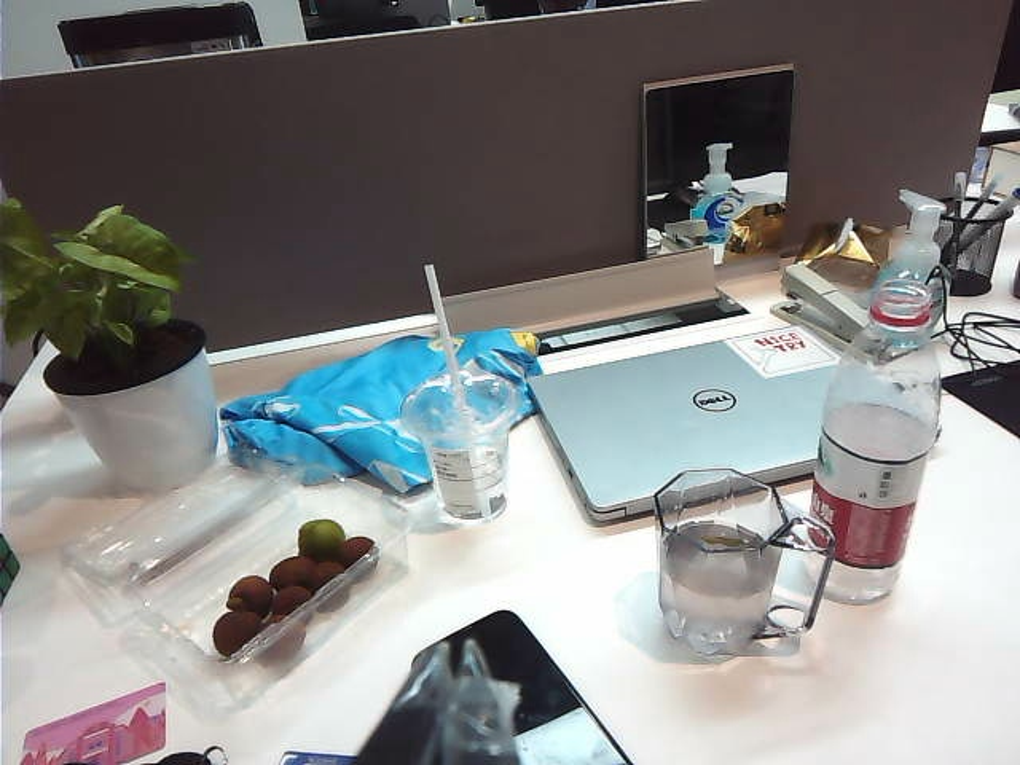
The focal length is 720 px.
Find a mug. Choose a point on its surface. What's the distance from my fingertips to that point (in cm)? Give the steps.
Where the fingertips would meet: pixel (452, 674), depth: about 9.5 cm
Mug: pixel (727, 533), depth: about 49.1 cm
Forward = object depth - fingertip depth = 49.1 - 9.5 = 39.6 cm
Right of the fingertips: about 14.7 cm
Down from the fingertips: about 6.3 cm
Total distance = sqrt(forward^2 + right^2 + down^2) = sqrt(39.6^2 + 14.7^2 + 6.3^2) = 42.7 cm
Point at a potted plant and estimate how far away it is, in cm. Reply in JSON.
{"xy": [90, 290], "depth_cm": 58.3}
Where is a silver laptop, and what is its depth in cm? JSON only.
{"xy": [735, 402], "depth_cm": 69.6}
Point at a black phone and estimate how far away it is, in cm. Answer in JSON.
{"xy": [558, 729], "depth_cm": 43.2}
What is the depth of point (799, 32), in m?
0.872
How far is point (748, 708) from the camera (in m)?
0.445
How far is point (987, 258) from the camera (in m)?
0.891
